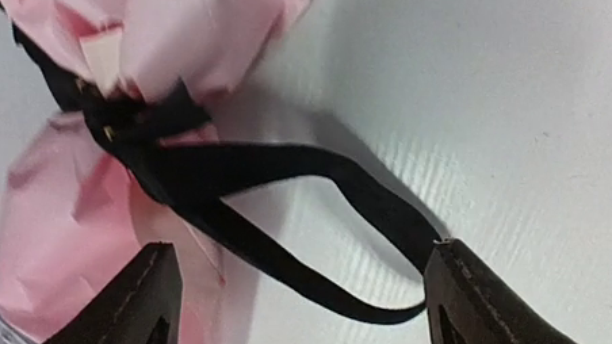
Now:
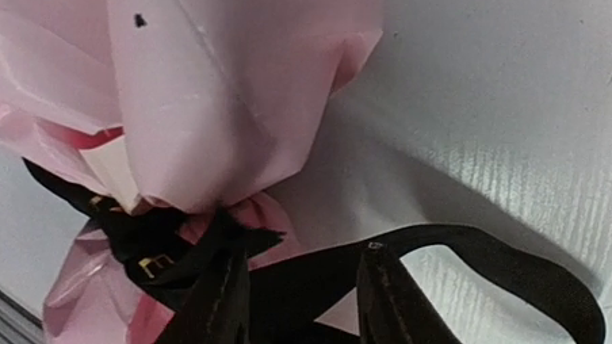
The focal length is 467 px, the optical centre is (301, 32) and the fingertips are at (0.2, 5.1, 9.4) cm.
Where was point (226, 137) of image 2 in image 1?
[191, 39]
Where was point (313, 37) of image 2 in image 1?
out of view
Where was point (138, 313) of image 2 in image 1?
[96, 178]
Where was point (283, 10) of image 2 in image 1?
out of view
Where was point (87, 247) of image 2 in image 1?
[59, 127]
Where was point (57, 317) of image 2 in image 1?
[24, 182]
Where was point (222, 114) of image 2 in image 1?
[193, 20]
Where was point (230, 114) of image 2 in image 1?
[198, 21]
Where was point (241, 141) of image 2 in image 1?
[202, 42]
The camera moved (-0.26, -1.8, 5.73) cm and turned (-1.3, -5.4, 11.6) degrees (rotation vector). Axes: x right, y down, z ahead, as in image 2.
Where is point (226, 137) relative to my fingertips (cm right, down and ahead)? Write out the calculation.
Match in image 1: (191, 39)
Lens distortion: small
Corrected for the turn = (191, 39) rotated by (1.3, 5.4, -11.6) degrees = (239, 46)
Shift in y = 46 - 137 = -91 px
Pixels from centre = 46 - 32 = 14 px
Depth = (focal length * move down - pixels from centre * move ahead) / shift = (467 * (-1.8) - 14 * 5.73) / (-91) = (-840.6 - 80.22) / (-91) = -920.82 / (-91) = 10.1 cm
Right of the camera = (x - centre x) * depth / focal length = (226 - 301) * 10.1 / 467 = -1.6 cm
Down from the camera = (y - centre y) * depth / focal length = (137 - 32) * 10.1 / 467 = 2.3 cm
Offset = (right, down, depth) - fingertips = (-1.6, 2.3, 10.1) - (0.2, 5.1, 9.4) = (-1.8, -2.8, 0.7) cm
Would the fingertips close on that exact spot? no
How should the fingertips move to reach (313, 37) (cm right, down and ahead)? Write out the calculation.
Match in image 1: out of view, so can't triangulate
Depth ≈ 11.0 cm
Right of the camera = (x - centre x) * depth / focal length = (313 - 301) * 11.0 / 467 = 0.3 cm
Down from the camera = (y - centre y) * depth / focal length = (37 - 32) * 11.0 / 467 = 0.1 cm
Offset = (right, down, depth) - fingertips = (0.3, 0.1, 11.0) - (0.2, 5.1, 9.4) = (0.1, -5.0, 1.6) cm
Would the fingertips close on that exact spot? no
